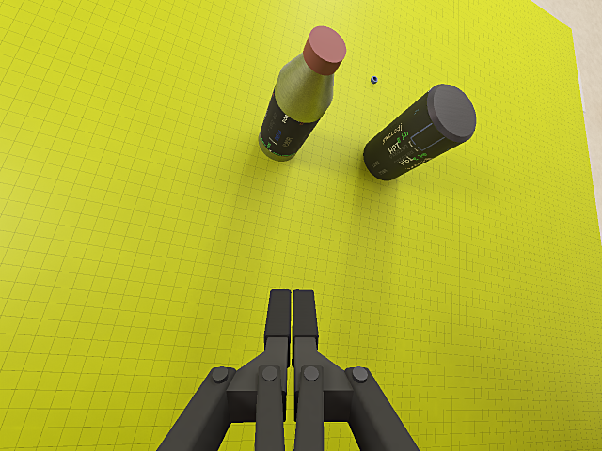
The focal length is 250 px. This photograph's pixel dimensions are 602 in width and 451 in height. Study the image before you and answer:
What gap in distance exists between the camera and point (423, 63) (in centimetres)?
44.0

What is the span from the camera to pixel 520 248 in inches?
17.16

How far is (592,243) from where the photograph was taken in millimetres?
510

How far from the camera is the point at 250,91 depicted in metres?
0.320

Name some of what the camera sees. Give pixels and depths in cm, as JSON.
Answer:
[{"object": "can", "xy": [421, 132], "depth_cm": 26.2}, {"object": "bottle", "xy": [301, 95], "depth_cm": 20.9}]

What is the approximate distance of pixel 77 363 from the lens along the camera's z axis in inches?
8.61

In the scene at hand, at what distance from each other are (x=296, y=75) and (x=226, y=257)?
7.43 inches

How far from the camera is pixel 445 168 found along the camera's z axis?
411mm

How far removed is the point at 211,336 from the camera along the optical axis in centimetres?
25.6

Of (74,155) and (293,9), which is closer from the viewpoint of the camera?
(74,155)

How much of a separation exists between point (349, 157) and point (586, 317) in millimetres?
538

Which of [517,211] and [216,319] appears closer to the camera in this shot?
[216,319]

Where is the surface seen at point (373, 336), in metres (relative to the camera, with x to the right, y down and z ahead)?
(0.091, 0.140, 0.315)

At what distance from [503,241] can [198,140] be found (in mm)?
495

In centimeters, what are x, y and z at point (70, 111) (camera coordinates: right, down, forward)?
(-23.0, -11.4, 25.1)

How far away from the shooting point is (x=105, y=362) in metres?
0.225

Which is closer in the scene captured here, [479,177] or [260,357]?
[260,357]

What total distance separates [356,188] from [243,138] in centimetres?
16.2
